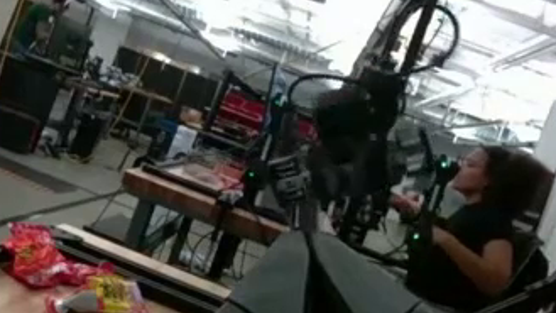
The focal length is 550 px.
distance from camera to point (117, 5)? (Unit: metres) 5.675 m
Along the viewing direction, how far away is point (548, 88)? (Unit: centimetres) 498.8 cm
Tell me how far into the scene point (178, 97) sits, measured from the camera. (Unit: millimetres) 5787 mm
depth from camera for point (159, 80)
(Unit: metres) 5.789 m
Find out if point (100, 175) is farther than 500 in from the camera no
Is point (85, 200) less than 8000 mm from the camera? yes
